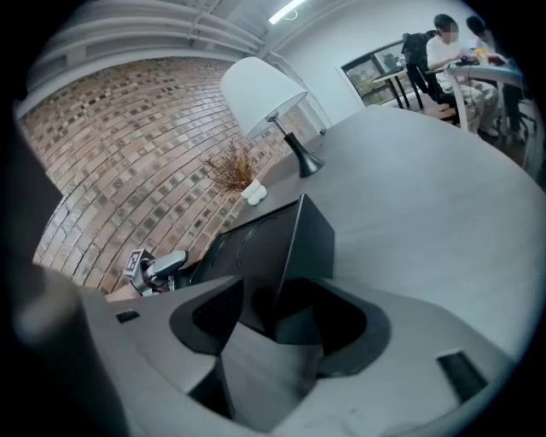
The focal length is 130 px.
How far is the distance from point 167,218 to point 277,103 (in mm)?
629

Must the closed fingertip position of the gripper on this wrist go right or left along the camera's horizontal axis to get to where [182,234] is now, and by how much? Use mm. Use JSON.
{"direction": "left", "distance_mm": 430}

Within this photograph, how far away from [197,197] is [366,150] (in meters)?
0.74

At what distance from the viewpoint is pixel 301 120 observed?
7.651 feet

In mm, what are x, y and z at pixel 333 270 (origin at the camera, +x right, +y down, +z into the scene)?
(76, 68, 147)

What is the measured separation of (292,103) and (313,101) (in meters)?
3.20

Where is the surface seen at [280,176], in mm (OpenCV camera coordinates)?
(33, -200, 610)

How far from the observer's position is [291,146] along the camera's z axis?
363 mm

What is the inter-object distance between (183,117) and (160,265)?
97.0cm

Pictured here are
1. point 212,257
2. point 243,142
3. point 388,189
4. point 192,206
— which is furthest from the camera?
point 243,142

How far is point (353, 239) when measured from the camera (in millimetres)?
156

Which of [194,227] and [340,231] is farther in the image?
[194,227]

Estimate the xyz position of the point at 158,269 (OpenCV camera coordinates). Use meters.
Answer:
(-0.222, 0.100, 0.188)

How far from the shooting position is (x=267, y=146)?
3.905 feet

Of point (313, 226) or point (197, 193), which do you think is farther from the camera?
point (197, 193)

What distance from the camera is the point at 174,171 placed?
56.2 centimetres

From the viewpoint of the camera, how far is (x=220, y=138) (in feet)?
2.69

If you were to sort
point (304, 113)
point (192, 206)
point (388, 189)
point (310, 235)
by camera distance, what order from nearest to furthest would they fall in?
point (310, 235) → point (388, 189) → point (192, 206) → point (304, 113)

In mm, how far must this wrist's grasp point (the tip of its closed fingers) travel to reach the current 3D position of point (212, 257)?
182

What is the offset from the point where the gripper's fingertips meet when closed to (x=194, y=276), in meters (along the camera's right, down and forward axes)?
(-0.147, 0.062, 0.109)

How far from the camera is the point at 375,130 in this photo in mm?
282

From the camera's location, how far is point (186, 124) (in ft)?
2.11

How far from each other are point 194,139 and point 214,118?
318 mm

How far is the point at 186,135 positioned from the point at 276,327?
3.238 ft

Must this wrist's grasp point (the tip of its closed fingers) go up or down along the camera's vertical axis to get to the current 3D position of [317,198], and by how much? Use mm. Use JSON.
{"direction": "up", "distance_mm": 95}

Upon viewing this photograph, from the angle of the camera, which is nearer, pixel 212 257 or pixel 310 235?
pixel 310 235

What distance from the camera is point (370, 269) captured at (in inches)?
4.58
